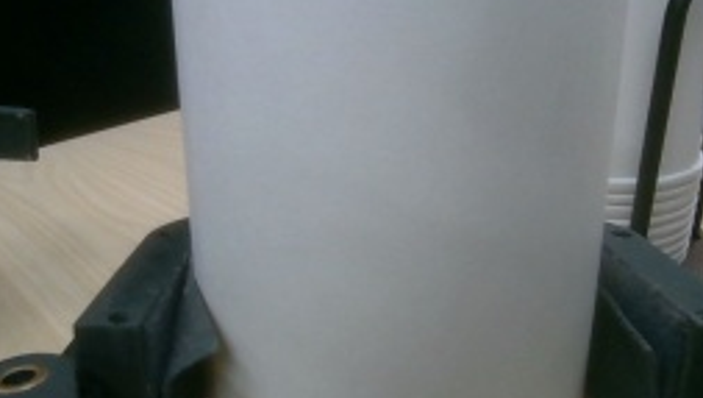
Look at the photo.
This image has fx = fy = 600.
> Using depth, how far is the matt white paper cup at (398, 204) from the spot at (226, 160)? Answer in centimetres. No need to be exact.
I'd say 2 cm.
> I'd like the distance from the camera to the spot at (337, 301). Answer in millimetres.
64 mm.
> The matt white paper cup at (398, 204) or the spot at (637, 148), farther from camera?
The spot at (637, 148) is farther.
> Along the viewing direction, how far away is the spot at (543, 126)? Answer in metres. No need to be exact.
0.06 m, roughly.
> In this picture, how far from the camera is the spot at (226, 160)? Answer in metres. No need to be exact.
It's 0.07 m away.
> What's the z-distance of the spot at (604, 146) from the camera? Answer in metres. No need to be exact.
About 0.07 m.
